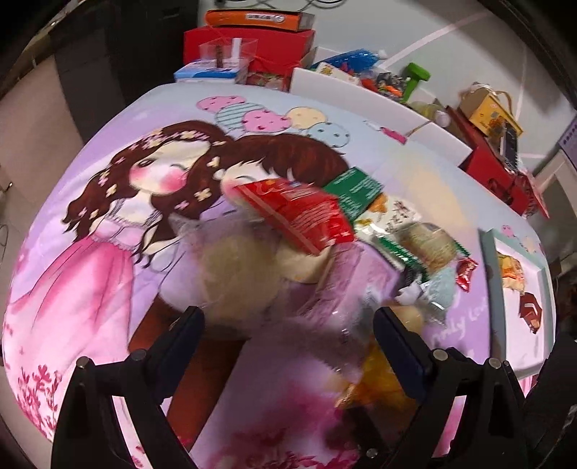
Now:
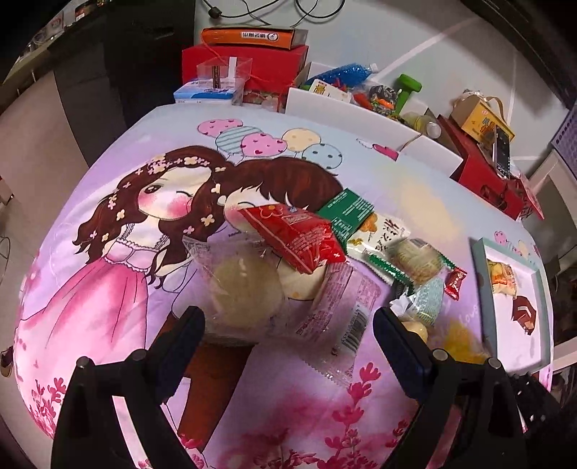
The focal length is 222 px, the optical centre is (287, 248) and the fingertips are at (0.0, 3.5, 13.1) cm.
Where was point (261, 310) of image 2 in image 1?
[256, 297]
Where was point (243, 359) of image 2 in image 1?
[237, 349]
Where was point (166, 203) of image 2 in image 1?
[160, 177]
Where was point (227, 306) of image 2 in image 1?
[218, 293]
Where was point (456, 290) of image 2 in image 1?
[466, 281]
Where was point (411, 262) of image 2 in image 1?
[424, 246]
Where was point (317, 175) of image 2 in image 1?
[323, 152]
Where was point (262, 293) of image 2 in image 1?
[257, 278]
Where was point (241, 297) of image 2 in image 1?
[233, 283]
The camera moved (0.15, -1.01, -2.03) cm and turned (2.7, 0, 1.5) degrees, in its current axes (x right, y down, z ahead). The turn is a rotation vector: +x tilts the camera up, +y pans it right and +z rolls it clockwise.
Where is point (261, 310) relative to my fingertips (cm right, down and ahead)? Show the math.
In image 1: (256, 297)
Lens distortion: small
Corrected for the turn = (256, 297) rotated by (-2.7, 0, -1.5) degrees = (257, 309)
Disparity in x = 257 - 261 = -4 px, too small to triangulate
Depth ≈ 16.0 cm
Right of the camera = (x - centre x) × depth / focal length = (261 - 287) × 16.0 / 222 = -1.9 cm
Down from the camera = (y - centre y) × depth / focal length = (310 - 248) × 16.0 / 222 = 4.5 cm
From the fingertips = (right, down, depth) - fingertips = (-1.9, 4.5, 16.0) - (0.0, 3.5, 13.1) = (-1.9, 1.0, 2.9) cm
Between the fingers? no
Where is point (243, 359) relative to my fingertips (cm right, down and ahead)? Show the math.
In image 1: (237, 349)
Lens distortion: too large to triangulate
Depth ≈ 16.0 cm
Right of the camera ≈ -3.5 cm
Down from the camera ≈ 9.0 cm
From the fingertips = (right, down, depth) - fingertips = (-3.5, 9.0, 16.0) - (0.0, 3.5, 13.1) = (-3.5, 5.5, 2.9) cm
Between the fingers? no
